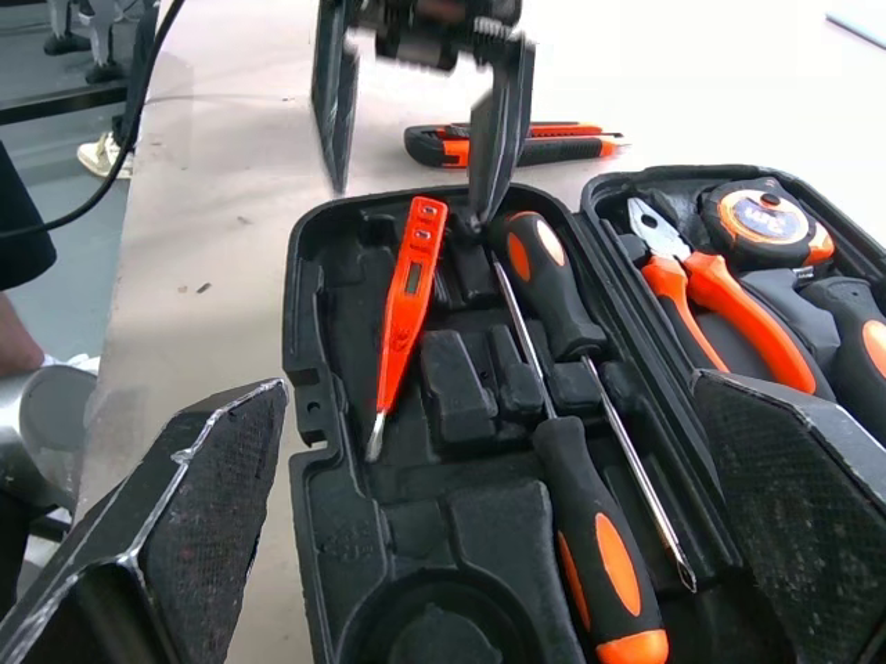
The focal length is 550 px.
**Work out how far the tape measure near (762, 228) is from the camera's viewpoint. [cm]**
Roughly 26.3 cm from the viewpoint.

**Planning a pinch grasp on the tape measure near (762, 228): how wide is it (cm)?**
About 5.2 cm, judging by the image.

